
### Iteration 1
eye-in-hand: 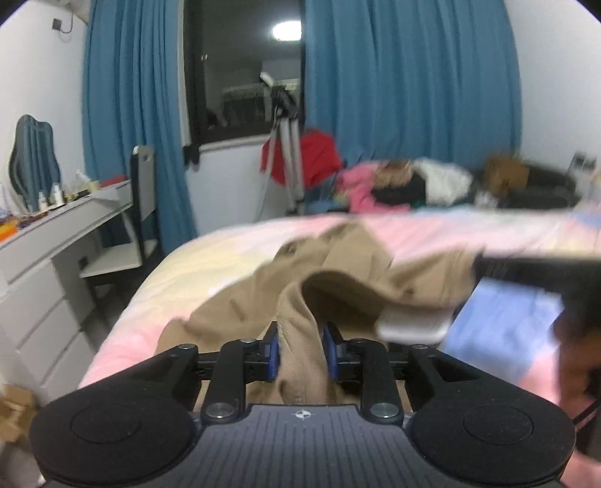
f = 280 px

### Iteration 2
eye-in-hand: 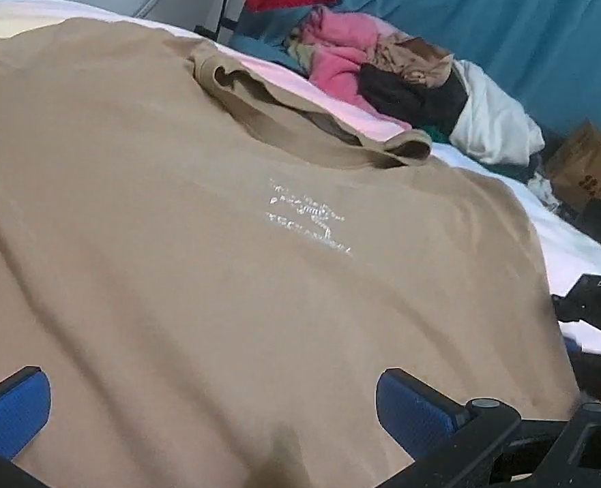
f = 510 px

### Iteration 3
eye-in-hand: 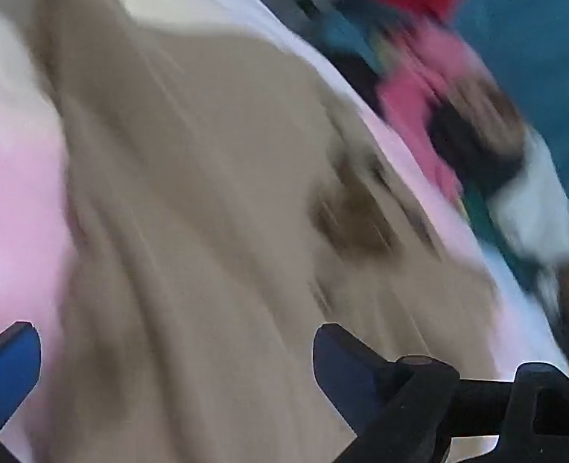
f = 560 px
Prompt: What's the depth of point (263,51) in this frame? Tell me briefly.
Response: Approximately 1.3ft.

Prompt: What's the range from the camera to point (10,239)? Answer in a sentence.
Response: The depth is 0.7ft.

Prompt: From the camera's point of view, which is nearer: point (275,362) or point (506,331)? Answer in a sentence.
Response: Point (275,362) is closer to the camera.

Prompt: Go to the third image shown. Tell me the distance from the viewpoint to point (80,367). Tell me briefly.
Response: Around 0.7ft.

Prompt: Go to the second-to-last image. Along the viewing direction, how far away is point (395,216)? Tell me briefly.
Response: 1.2ft.

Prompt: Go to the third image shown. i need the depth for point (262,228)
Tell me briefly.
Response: 1.0ft, roughly.

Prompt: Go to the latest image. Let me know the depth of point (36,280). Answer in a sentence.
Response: It's roughly 0.7ft from the lens.

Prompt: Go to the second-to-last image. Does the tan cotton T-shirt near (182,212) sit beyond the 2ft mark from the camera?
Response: no

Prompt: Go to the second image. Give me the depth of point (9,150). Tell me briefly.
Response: Around 0.8ft.

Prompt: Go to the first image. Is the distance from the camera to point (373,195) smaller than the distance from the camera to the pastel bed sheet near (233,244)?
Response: no

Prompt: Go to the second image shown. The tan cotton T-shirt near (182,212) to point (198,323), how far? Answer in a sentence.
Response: My estimate is 0.2ft.

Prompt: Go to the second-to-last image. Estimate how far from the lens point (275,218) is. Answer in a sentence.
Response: That's 1.0ft.

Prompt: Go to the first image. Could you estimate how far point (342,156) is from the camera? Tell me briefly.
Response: 4.8ft, roughly.

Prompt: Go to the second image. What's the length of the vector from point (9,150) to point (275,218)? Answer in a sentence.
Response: I'd say 0.5ft.

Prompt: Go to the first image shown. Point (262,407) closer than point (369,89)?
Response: yes

